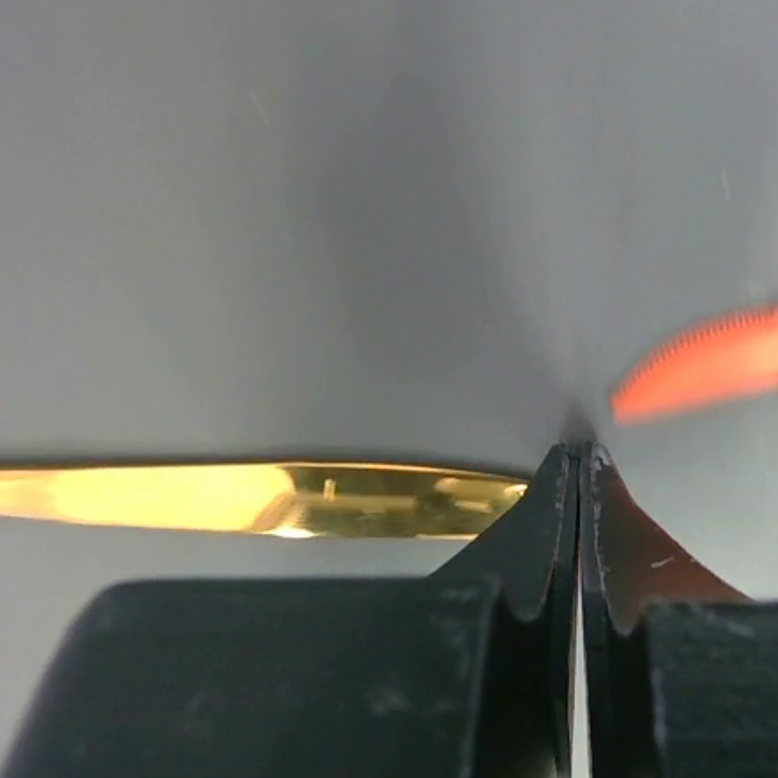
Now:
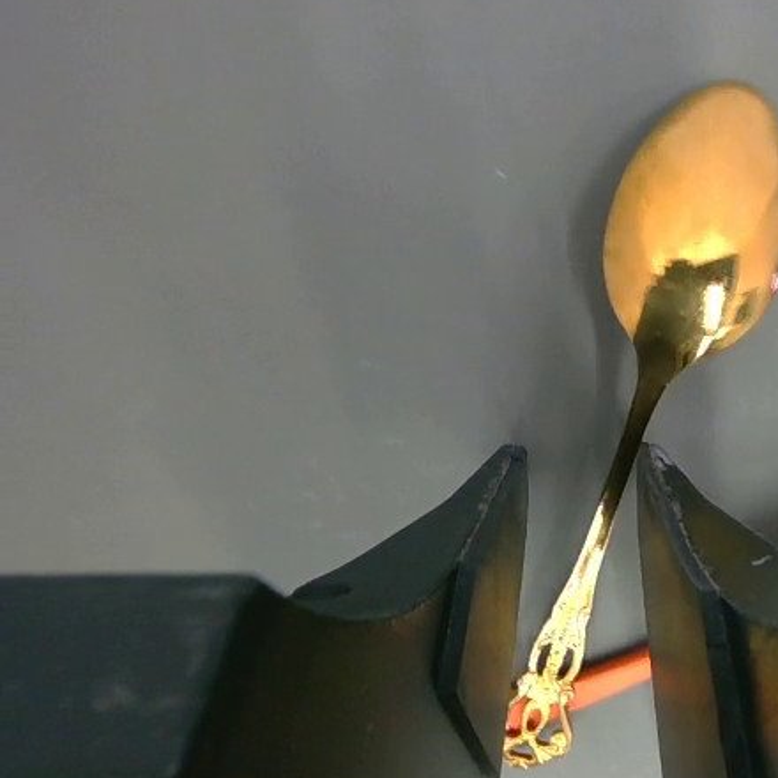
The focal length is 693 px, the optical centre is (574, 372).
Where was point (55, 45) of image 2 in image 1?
out of view
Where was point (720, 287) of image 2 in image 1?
out of view
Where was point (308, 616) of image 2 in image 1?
on the gripper
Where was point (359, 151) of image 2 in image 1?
out of view
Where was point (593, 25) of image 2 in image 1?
out of view
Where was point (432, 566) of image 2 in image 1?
on the gripper
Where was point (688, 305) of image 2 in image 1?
out of view
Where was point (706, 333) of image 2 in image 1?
out of view
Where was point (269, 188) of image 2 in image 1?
out of view
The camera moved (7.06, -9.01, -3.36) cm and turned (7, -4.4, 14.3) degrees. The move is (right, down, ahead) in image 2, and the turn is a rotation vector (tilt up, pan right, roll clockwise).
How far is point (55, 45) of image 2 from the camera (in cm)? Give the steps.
In image 1: out of view, so can't triangulate
Depth by eye ≈ 12.0 cm
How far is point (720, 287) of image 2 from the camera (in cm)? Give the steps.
In image 1: out of view, so can't triangulate
Depth by eye ≈ 12.2 cm
